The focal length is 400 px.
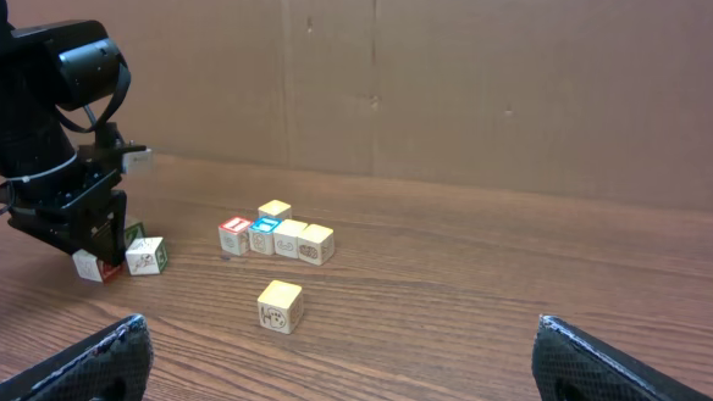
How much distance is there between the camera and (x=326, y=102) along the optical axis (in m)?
0.617

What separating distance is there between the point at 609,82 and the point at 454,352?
0.402 meters

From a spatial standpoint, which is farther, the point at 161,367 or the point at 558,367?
the point at 161,367

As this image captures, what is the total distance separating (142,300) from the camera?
0.378 meters

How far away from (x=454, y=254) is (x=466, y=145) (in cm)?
20.0

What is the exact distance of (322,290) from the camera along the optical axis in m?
0.395

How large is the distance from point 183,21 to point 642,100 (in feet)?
2.211

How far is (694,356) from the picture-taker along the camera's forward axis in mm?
326

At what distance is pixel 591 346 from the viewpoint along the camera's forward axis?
0.077 m

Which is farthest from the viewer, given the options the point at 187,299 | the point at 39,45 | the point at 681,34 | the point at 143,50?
the point at 143,50

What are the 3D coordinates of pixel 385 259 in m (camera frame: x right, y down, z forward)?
(0.031, 0.065, 0.442)

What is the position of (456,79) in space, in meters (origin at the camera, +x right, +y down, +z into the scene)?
(0.137, -0.168, 0.550)

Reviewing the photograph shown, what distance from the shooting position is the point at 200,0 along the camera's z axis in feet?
1.984

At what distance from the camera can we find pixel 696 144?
0.506m

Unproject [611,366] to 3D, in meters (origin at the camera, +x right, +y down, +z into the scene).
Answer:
(0.044, 0.029, 0.071)

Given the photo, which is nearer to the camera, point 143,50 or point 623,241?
point 623,241

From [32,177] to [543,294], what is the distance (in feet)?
1.537

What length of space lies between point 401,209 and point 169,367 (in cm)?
34.0

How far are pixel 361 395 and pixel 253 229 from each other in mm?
222

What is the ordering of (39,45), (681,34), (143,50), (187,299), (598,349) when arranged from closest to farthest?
(598,349), (39,45), (187,299), (681,34), (143,50)

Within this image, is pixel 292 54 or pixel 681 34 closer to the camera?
pixel 681 34

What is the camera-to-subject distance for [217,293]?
15.36 inches

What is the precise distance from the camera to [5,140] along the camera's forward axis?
0.964 ft
